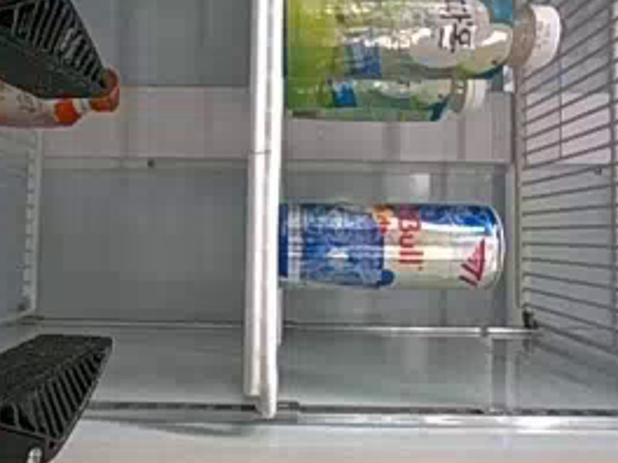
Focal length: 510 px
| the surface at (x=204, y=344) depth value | 0.465 m |
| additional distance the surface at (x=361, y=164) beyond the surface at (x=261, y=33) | 0.344 m |
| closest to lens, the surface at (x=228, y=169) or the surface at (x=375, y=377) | the surface at (x=375, y=377) |
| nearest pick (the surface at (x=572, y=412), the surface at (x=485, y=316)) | the surface at (x=572, y=412) |
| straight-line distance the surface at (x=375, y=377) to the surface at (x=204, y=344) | 0.172 m |
